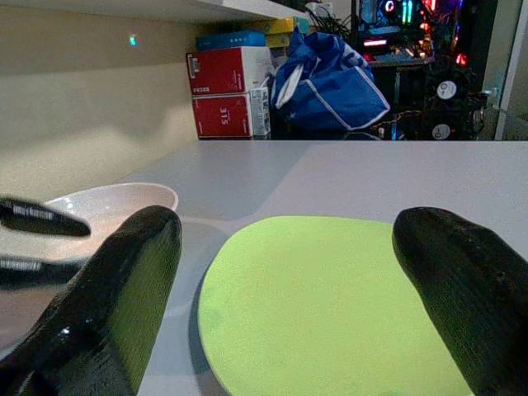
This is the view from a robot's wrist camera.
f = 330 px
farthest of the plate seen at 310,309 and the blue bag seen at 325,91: blue bag
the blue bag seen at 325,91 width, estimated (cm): 24.5
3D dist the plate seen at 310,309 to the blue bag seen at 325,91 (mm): 613
